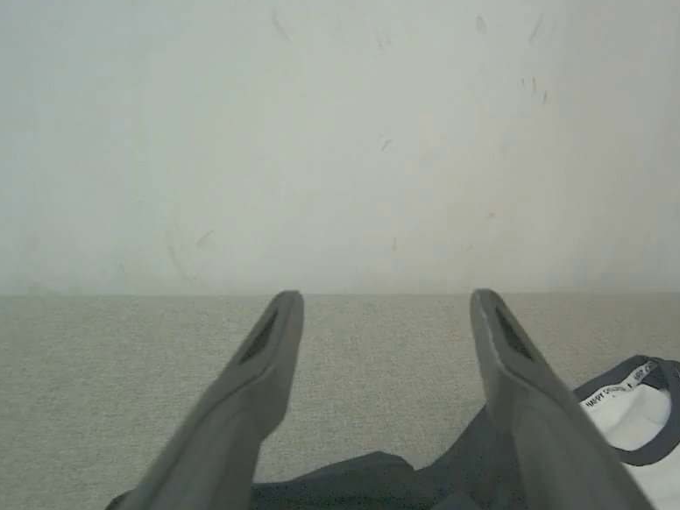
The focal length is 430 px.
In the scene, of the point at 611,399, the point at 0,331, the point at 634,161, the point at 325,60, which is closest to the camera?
the point at 611,399

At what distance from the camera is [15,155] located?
1.461 ft

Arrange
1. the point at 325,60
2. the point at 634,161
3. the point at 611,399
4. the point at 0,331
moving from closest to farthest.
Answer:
the point at 611,399 → the point at 0,331 → the point at 325,60 → the point at 634,161

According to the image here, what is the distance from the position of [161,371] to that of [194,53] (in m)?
0.28

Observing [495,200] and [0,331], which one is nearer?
[0,331]

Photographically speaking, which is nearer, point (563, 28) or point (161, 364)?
point (161, 364)

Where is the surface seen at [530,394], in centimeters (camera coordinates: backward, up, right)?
(-7.1, -2.4, 3.2)

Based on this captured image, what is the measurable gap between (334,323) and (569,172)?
37.7 centimetres

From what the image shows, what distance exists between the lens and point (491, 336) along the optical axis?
3.30 inches

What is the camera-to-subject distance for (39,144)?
1.450 feet

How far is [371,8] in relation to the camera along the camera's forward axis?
405 millimetres

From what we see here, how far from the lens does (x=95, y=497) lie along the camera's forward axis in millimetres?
234

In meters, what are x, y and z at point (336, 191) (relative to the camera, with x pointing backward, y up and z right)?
(-0.506, 0.073, -0.005)

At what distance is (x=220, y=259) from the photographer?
21.04 inches

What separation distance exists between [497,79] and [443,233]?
0.20 metres

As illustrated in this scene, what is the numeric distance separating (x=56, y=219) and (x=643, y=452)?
56.1cm

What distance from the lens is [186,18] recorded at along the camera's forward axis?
0.40 metres

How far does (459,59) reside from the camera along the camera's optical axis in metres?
0.44

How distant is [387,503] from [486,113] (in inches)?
16.06

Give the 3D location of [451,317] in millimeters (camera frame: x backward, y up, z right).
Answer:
(-390, -58, 101)

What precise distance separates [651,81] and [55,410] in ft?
2.15

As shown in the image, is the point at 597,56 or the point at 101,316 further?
the point at 597,56

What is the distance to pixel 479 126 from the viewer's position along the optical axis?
0.48 meters
